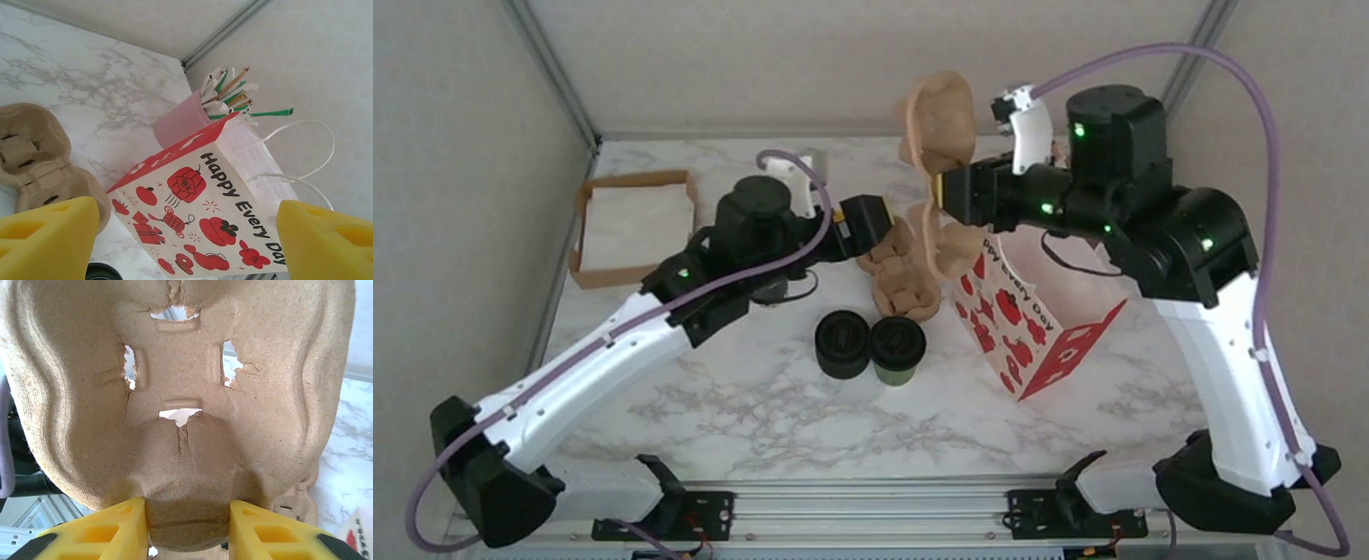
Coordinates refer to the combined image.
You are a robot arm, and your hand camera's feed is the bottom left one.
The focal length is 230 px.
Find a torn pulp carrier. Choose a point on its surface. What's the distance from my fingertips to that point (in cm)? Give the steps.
Where the fingertips would meet: pixel (187, 510), depth ≈ 9.3 cm
Torn pulp carrier: pixel (180, 396), depth ≈ 10.7 cm
Forward = object depth - fingertip depth = 10.7 - 9.3 = 1.4 cm
Right of the fingertips ≈ -0.3 cm
Down from the fingertips ≈ -4.8 cm
Total distance = sqrt(forward^2 + right^2 + down^2) = sqrt(1.4^2 + (-0.3)^2 + (-4.8)^2) = 5.0 cm
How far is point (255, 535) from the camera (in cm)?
6.4
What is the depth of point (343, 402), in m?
0.570
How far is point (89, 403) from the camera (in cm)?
8.2
